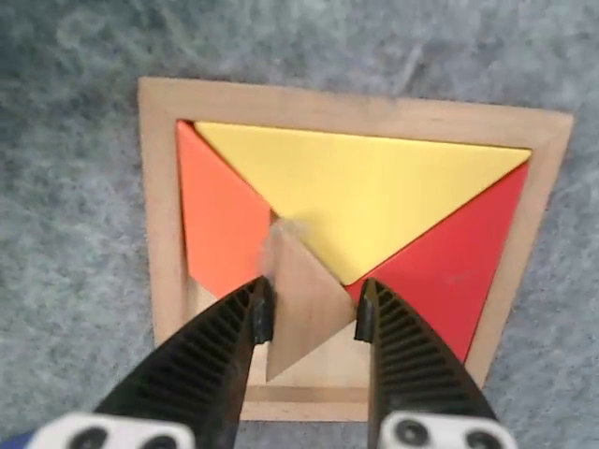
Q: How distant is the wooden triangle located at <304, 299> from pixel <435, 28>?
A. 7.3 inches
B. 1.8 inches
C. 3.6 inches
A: C
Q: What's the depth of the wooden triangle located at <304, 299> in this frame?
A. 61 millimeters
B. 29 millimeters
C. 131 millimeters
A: C
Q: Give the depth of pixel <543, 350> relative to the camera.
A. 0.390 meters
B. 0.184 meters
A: B
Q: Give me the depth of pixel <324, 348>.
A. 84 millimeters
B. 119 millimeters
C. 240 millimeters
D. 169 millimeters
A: D
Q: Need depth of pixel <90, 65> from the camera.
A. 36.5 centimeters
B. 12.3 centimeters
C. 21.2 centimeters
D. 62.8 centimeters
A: B
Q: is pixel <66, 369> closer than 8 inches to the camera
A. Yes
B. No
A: A
